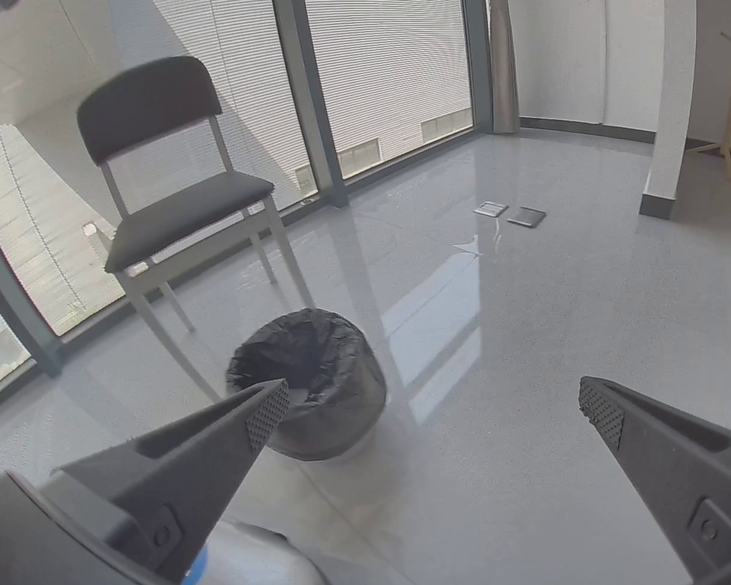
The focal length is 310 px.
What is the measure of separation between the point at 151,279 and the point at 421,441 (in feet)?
2.107

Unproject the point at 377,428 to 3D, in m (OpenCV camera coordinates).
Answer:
(0.018, 0.286, 0.643)

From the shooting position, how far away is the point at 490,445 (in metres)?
0.567

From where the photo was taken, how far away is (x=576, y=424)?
1.786 ft

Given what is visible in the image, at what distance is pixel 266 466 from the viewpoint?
608mm

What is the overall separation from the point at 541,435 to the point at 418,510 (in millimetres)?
283

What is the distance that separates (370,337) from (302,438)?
37.7 centimetres

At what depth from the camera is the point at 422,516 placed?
1.628 feet

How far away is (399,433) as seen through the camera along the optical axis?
2.054ft

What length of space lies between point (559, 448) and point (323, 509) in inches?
18.20

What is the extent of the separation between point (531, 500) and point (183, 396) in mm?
804

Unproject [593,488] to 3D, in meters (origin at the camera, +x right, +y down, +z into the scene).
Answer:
(0.396, 0.392, 0.441)

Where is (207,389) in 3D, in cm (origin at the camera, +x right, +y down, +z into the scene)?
(-40.6, 25.3, 76.7)

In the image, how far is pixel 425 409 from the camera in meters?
0.659

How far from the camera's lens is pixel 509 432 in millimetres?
577

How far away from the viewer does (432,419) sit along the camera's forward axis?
25.12 inches

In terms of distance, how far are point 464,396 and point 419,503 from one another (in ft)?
0.811

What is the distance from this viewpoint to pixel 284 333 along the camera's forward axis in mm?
634
